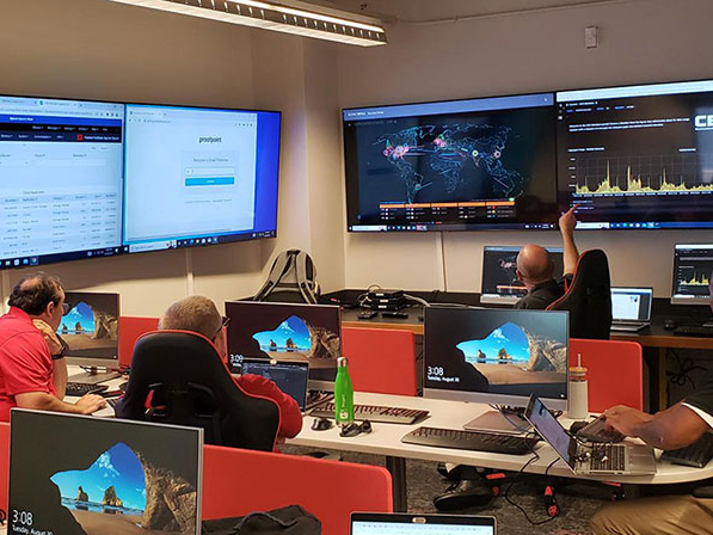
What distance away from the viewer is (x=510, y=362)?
12.1 ft

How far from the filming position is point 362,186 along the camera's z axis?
693 cm

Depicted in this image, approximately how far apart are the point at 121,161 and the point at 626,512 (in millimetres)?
3692

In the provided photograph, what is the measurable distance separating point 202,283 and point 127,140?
1347 mm

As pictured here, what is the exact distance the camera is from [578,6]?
6097mm

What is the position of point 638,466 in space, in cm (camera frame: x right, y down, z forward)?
(95, 67, 311)

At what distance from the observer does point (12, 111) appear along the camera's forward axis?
4.93 meters

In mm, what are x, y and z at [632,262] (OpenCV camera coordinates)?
(1821, -35, 6083)

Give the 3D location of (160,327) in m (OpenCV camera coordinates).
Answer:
(-0.71, 0.22, 3.34)

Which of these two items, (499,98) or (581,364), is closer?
(581,364)

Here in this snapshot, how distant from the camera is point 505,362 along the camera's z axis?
371cm

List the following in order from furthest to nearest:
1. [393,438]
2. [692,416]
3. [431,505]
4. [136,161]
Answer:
[136,161], [431,505], [393,438], [692,416]

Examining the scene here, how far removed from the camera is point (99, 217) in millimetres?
5533

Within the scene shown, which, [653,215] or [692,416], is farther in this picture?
[653,215]

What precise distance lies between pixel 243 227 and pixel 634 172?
2.68 metres

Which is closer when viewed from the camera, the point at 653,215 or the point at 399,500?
the point at 399,500

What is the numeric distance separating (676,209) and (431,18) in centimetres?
223

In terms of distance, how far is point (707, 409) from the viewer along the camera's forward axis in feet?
9.75

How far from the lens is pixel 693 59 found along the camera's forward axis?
5.77 metres

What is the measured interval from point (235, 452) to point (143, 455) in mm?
649

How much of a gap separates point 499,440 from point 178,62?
3.87 meters

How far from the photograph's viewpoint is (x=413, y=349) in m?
4.29

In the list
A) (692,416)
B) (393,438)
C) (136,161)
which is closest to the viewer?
(692,416)
